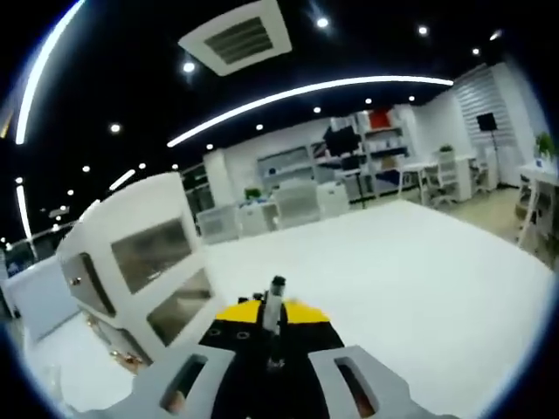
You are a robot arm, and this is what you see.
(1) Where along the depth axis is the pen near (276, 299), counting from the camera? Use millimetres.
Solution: 98mm.
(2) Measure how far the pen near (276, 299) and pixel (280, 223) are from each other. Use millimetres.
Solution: 1810mm.
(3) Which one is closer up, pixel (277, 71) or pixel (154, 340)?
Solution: Pixel (154, 340).
